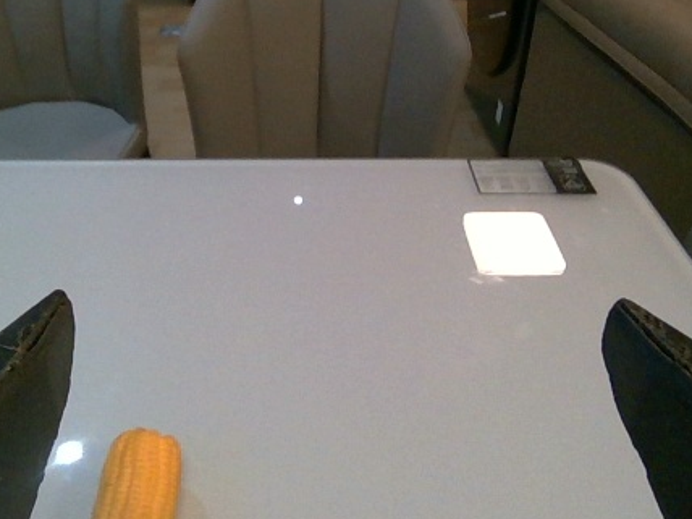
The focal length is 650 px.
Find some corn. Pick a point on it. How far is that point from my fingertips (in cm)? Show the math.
Where the fingertips would meet: at (335, 318), depth ≈ 10.0 cm
Corn: at (135, 489), depth ≈ 38.5 cm
Ahead = object depth - fingertip depth = 38.5 - 10.0 = 28.5 cm
Right of the fingertips ≈ -9.8 cm
Down from the fingertips ≈ 16.7 cm
Total distance = √(ahead² + right² + down²) = √(28.5² + (-9.8)² + 16.7²) = 34.5 cm
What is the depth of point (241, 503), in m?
0.430
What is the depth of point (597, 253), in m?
0.673
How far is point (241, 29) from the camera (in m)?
1.001
